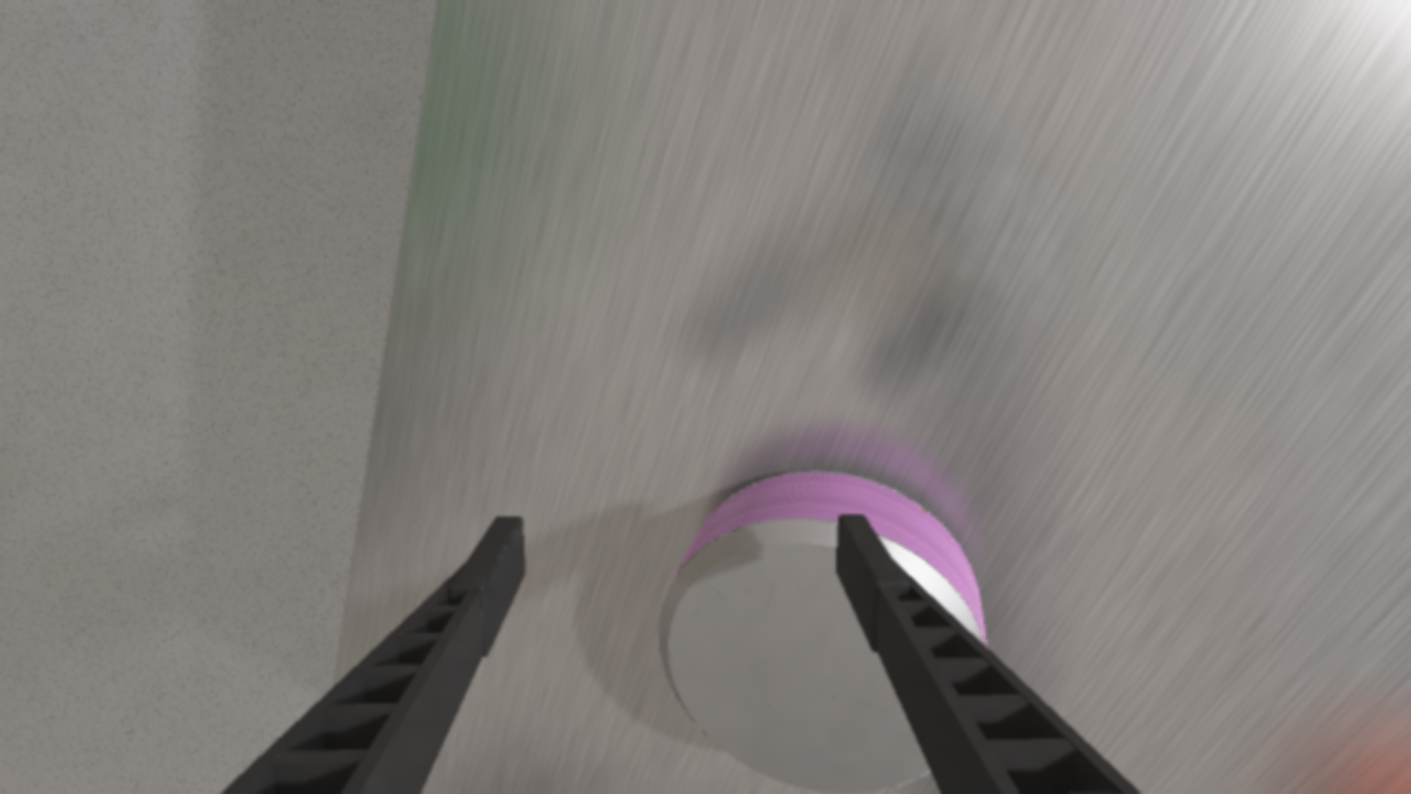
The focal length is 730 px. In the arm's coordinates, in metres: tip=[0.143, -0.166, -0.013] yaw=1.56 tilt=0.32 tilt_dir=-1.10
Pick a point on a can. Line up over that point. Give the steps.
Can: pixel (799, 634)
Spot straight below the gripper: (746, 423)
Gap right in the image ≈ 0.021 m
Gap up in the image ≈ -0.040 m
Image right, in the arm's axes = (cos(yaw), sin(yaw)) = (cos(1.56), sin(1.56)) = (0.011, 1.000)
Image up, in the arm's axes = (-sin(yaw), cos(yaw)) = (-1.000, 0.011)
Move = gap right × image right + gap up × image up = 0.021 × (0.011, 1.000) + (-0.040) × (-1.000, 0.011) = (0.040, 0.021) m
New position = tip + move = (0.143, -0.166) + (0.040, 0.021) = (0.183, -0.145) m
Length of the move = √(0.040² + 0.021²) = 0.045 m
Lined up already (within 0.02 m)? 0.045 ≥ 0.02, so no
